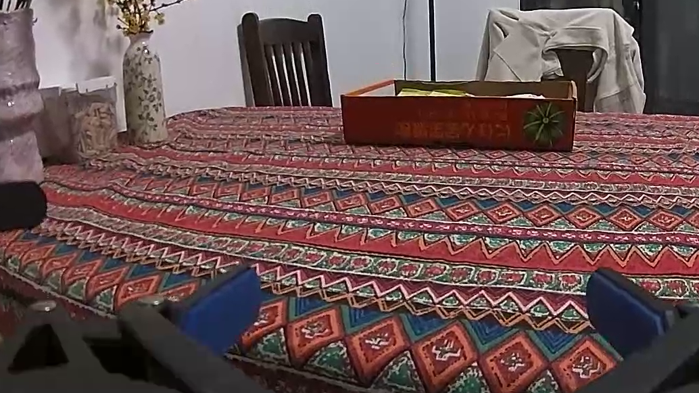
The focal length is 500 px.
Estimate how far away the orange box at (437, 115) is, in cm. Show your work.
Real size: about 30.9 cm
Endpoints: (342, 115), (574, 115)
Size in the image = 574 - 342 = 232 px
Depth = focal length * real size / size in the image = 500 * 30.9 / 232 = 66.6 cm
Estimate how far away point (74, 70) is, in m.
0.69
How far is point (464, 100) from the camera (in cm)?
63.2
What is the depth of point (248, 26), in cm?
114.3
